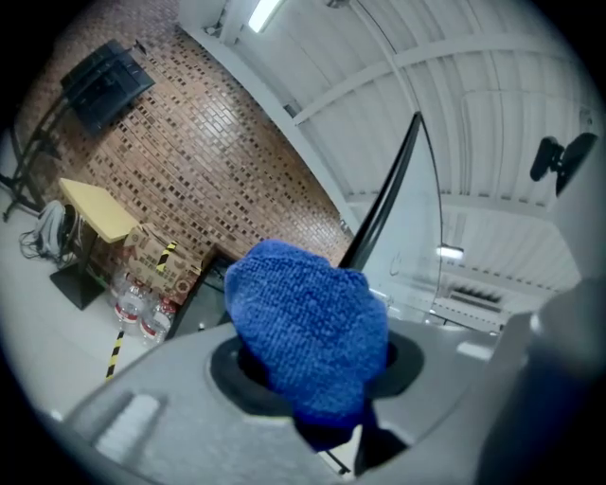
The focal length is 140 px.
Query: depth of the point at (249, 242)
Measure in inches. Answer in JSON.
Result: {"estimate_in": 59.2}
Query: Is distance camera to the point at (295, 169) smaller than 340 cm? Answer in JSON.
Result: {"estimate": true}
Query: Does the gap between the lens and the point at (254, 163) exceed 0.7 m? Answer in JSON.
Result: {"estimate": true}
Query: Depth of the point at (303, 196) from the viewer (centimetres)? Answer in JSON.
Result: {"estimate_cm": 182.9}
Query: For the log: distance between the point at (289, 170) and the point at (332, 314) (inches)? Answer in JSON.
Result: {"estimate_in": 72.3}
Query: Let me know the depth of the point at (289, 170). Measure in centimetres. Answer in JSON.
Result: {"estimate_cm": 163.3}
